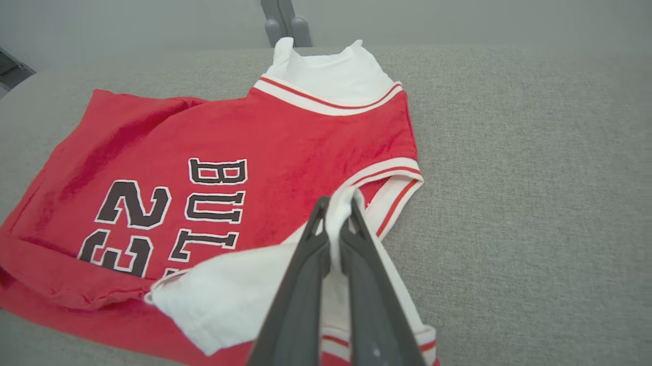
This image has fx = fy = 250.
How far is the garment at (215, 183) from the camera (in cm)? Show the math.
Real size ≈ 37.4 cm
Edge pixels: (54, 327), (366, 50)
Size in pixels = sqrt((366 - 54)^2 + (327 - 50)^2) = 417 px
Distance from the camera = focal length * real size / size in pixels = 250 * 37.4 / 417 = 22.4 cm
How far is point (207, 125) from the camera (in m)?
0.249
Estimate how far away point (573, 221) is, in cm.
17.0
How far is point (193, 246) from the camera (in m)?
0.197
